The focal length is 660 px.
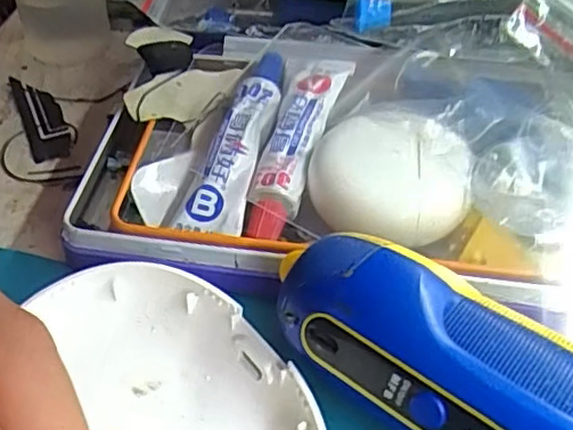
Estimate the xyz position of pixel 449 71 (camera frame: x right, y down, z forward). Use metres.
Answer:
(0.053, -0.047, 0.229)

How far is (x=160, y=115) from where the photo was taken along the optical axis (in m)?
0.220

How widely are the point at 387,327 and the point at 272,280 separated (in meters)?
0.050

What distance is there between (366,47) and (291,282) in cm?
11.1

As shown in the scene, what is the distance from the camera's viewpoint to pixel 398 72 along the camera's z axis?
9.09 inches

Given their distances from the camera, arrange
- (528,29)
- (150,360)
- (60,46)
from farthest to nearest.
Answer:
(60,46)
(528,29)
(150,360)

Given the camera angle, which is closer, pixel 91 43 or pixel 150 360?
pixel 150 360

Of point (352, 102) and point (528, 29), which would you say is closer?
point (528, 29)

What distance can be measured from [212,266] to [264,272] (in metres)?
0.014

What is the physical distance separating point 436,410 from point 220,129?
113mm

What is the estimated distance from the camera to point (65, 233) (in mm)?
181

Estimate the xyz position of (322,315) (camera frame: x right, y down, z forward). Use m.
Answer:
(0.008, 0.021, 0.142)

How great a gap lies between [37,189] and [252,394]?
0.356 feet

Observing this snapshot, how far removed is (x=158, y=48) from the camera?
238mm

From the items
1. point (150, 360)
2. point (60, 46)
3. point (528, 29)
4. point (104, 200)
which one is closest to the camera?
point (150, 360)

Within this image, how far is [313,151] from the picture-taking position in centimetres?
20.7

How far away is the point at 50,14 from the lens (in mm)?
265

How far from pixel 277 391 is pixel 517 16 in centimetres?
11.9

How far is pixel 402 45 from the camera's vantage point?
0.235m

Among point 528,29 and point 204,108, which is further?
point 204,108

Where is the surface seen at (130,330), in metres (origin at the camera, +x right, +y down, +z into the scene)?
(-0.042, 0.031, 0.173)

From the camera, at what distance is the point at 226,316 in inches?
6.51

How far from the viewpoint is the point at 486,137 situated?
0.199 meters
